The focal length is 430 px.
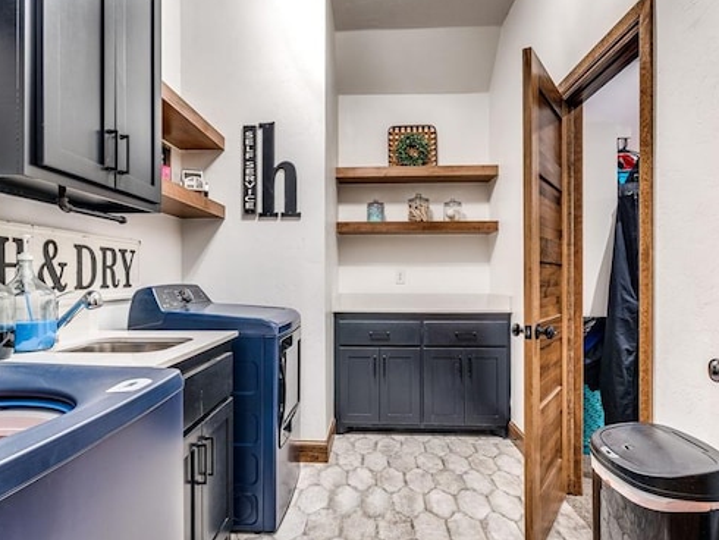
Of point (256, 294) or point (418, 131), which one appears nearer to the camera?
point (256, 294)

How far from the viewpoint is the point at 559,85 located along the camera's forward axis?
90.1 inches

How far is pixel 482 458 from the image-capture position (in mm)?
2698

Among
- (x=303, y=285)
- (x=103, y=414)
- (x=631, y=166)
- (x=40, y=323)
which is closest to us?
(x=103, y=414)

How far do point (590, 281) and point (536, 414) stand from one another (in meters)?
1.57

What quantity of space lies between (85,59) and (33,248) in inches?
27.2

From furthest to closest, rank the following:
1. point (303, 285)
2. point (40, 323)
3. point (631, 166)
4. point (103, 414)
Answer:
point (631, 166) > point (303, 285) > point (40, 323) > point (103, 414)

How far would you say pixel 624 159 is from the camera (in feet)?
10.3

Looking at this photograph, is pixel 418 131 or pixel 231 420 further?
pixel 418 131

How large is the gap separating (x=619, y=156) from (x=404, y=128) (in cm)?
159

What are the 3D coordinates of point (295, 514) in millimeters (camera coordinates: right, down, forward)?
(-311, 1185, 2037)

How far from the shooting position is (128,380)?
863 mm

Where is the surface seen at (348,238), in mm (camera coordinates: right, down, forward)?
(-99, -260, 3649)

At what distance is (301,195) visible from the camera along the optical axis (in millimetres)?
2658

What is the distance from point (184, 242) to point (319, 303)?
0.93 meters

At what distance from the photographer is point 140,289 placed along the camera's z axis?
2.01m

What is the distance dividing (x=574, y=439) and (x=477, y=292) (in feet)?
4.96

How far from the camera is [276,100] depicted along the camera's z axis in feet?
8.80

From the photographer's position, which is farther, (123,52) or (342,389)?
(342,389)

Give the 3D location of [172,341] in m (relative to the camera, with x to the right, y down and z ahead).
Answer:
(-0.72, 0.28, 1.63)

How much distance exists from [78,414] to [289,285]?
199 cm

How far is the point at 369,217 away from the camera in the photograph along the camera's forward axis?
3.58 m

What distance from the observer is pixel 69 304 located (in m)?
1.66
